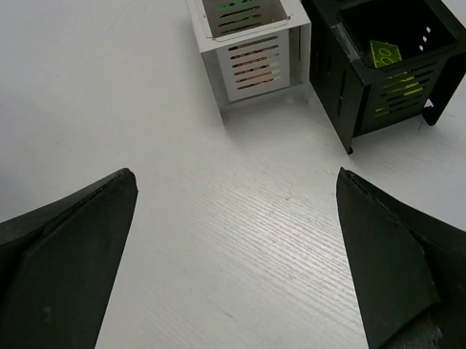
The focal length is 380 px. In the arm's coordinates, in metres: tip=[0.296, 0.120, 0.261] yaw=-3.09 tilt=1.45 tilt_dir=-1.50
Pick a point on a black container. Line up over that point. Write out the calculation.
Black container: at (377, 2)
Where the gripper would land: (274, 289)
Error right in the image ≈ 0.112 m
Error up in the image ≈ 0.233 m
Image right, in the arm's axes = (cos(yaw), sin(yaw)) = (cos(-3.09), sin(-3.09)) = (-0.999, -0.052)
Image up, in the arm's axes = (-sin(yaw), cos(yaw)) = (0.052, -0.999)
Move = error right * image right + error up * image up = 0.112 * (-0.999, -0.052) + 0.233 * (0.052, -0.999) = (-0.100, -0.239) m
Goal = tip + move = (0.296, 0.120) + (-0.100, -0.239) = (0.196, -0.119) m
Distance to move = sqrt((-0.100)^2 + (-0.239)^2) = 0.259 m
Lined up before moving (within 0.02 m)? 0.259 >= 0.02, so no
